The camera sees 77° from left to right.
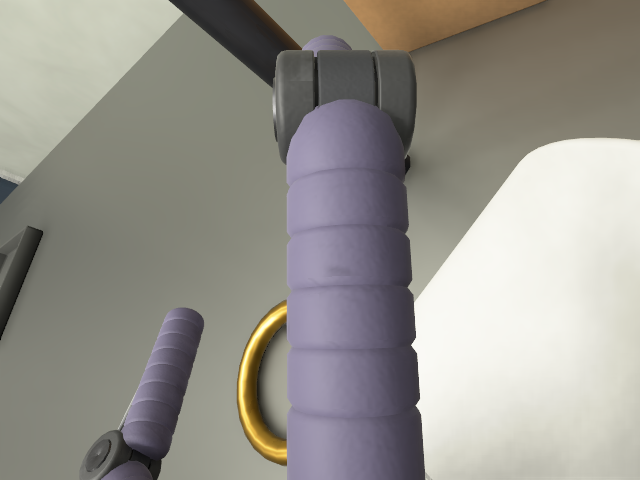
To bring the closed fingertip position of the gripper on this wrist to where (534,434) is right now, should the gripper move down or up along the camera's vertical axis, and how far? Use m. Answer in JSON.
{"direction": "down", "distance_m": 0.034}

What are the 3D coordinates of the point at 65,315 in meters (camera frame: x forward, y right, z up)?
(0.684, -0.433, -0.128)

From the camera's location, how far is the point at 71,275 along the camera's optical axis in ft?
2.444

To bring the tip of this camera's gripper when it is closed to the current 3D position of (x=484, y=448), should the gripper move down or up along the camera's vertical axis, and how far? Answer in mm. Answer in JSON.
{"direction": "down", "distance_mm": 38}

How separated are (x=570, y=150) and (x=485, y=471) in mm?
79

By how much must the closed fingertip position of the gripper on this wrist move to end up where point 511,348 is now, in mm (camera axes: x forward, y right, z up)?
(-44, 40, -19)

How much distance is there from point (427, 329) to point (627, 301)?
44 millimetres

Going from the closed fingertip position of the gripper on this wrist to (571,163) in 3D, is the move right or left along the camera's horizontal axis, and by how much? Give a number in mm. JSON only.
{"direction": "right", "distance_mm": 61}

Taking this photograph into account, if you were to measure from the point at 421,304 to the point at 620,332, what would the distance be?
50 mm

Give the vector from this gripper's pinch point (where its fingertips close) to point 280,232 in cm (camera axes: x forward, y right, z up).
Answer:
(24.1, -3.8, 1.1)

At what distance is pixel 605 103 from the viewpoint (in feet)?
0.725

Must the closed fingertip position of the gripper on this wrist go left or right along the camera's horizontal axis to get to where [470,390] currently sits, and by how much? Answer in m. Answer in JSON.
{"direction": "right", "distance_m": 0.032}

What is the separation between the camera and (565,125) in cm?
23.1

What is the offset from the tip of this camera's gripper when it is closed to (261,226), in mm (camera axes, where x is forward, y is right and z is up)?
(265, -59, 18)

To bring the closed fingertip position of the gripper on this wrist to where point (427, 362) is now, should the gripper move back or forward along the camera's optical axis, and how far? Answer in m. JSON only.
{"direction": "back", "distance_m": 0.031}

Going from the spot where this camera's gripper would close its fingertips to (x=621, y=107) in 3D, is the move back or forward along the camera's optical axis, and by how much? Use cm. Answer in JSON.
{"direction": "forward", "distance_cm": 8.4}

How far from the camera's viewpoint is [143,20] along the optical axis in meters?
1.679

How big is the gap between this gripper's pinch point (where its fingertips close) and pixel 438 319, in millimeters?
42

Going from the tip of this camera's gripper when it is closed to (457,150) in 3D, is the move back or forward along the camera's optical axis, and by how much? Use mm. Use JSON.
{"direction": "forward", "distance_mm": 144}

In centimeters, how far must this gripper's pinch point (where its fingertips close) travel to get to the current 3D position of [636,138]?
18.4
